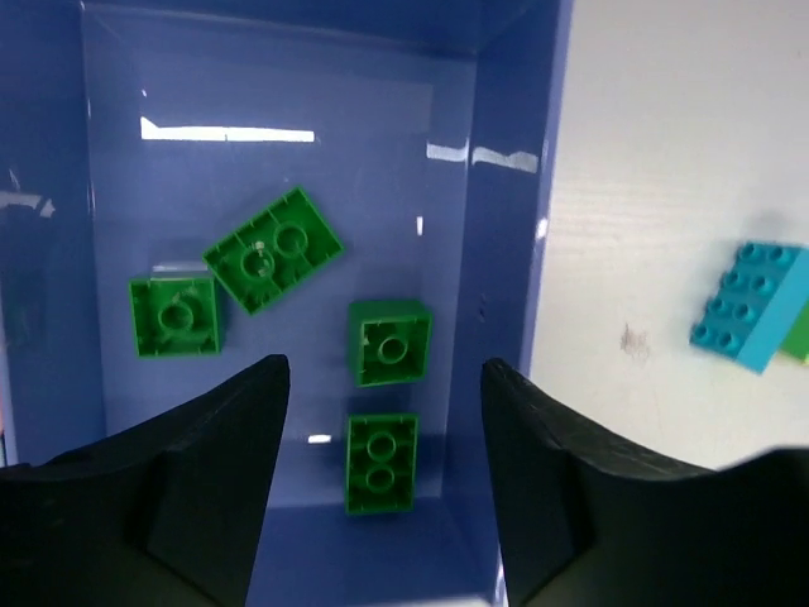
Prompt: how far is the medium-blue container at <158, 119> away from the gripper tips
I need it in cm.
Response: Around 13.8 cm

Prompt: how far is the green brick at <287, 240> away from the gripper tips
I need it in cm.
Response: Around 7.5 cm

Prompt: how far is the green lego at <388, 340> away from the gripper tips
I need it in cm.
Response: Around 5.9 cm

